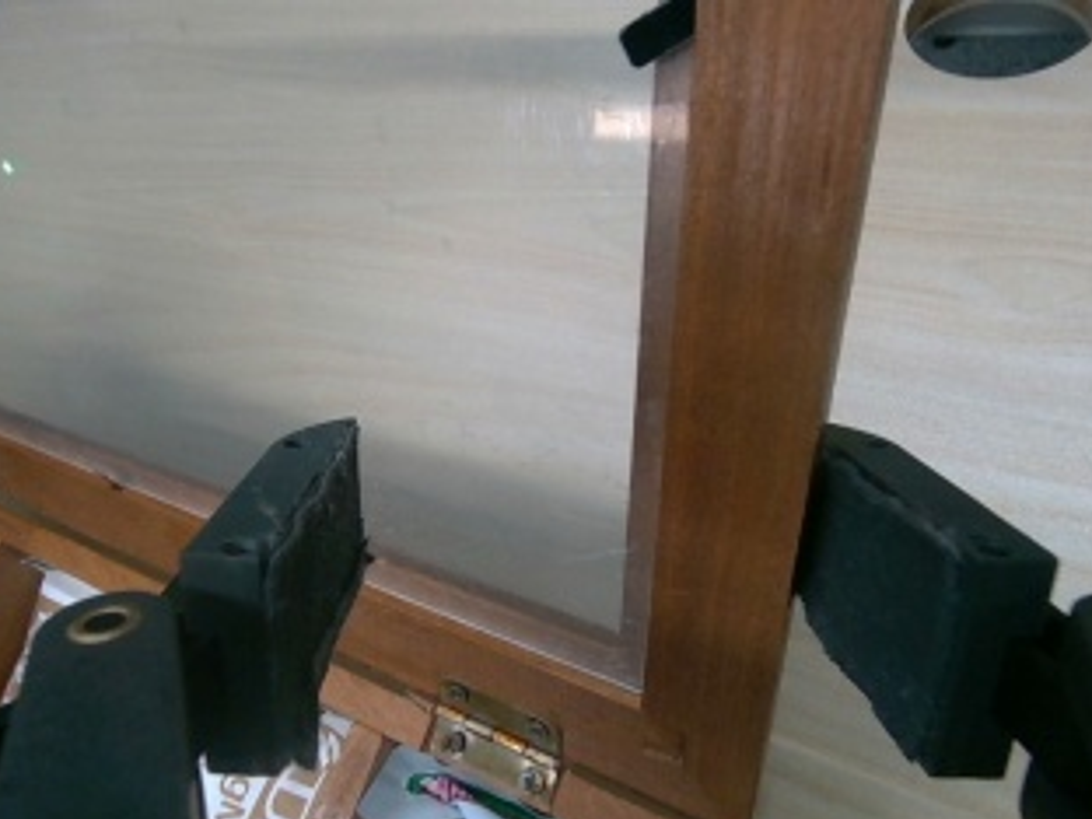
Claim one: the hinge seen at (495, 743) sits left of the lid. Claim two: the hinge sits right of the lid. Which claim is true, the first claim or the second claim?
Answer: The second claim
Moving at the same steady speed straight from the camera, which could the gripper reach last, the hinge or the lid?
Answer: The lid
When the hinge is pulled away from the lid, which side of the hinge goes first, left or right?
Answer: Right
